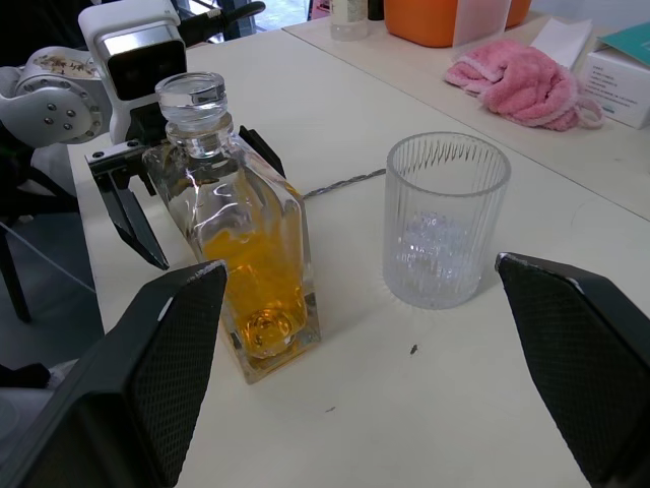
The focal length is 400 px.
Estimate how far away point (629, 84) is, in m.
0.396
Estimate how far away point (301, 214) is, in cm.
18.3
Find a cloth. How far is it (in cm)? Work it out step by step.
Location: (515, 80)
Edges: (510, 119), (550, 59)
Size in pixels = √((550 - 510)² + (119 - 59)²) = 72 px
Actual size ≈ 8.0 cm
Depth = focal length × actual size / size in pixels = 400 × 8.0 / 72 = 44.4 cm
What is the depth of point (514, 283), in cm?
9.6
